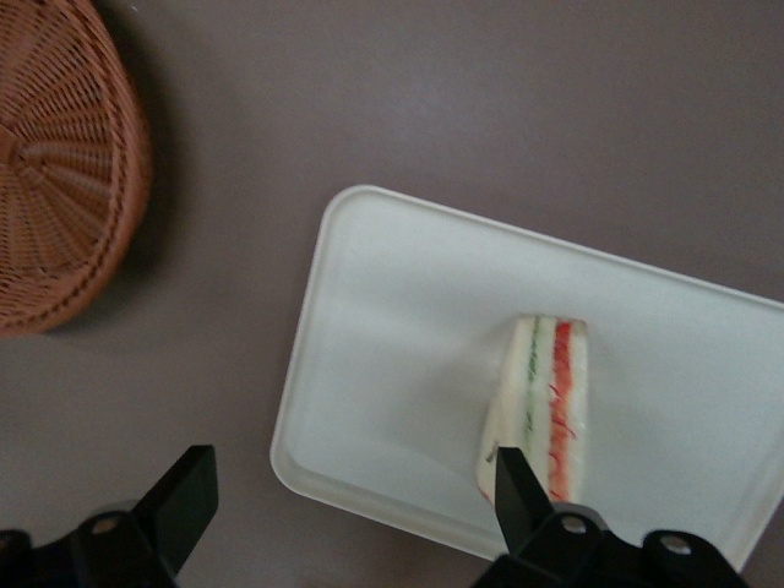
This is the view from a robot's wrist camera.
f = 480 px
With the gripper as reference, the basket located at column 60, row 172 sits to the left.
The fingertips would come level with the basket located at column 60, row 172 after a forward move of 232 mm.
